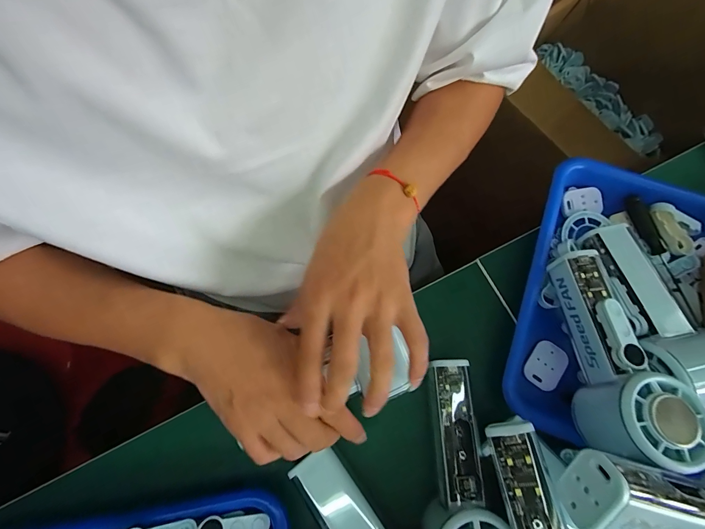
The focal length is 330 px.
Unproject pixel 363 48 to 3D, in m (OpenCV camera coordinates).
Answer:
(0.006, -0.123, 0.190)

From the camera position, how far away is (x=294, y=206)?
276mm

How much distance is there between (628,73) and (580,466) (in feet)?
2.788

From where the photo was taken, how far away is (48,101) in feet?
0.512

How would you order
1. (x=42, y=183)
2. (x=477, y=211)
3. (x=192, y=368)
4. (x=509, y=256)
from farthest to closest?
(x=477, y=211) → (x=509, y=256) → (x=192, y=368) → (x=42, y=183)

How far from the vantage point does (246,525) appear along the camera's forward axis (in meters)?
0.244

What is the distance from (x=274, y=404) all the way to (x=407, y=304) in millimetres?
112

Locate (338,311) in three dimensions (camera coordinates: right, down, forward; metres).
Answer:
(-0.009, 0.030, 0.210)

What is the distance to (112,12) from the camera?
0.142 metres

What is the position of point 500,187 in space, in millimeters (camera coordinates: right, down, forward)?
(281, -145, 628)

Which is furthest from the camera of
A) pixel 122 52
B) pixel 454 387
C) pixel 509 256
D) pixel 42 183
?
pixel 509 256

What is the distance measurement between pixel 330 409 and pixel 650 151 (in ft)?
2.988

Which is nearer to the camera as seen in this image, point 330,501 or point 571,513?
point 571,513

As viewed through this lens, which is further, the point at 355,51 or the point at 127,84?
the point at 355,51

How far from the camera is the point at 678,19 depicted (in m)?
0.568

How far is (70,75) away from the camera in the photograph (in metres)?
0.152

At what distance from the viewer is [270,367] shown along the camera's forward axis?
0.230 metres

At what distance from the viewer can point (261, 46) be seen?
0.172 meters

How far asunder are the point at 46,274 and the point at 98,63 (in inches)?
6.65

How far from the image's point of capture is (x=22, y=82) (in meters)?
0.148

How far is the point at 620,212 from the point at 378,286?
10.80 inches

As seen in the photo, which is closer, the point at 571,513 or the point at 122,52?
the point at 122,52

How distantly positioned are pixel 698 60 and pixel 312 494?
0.867m
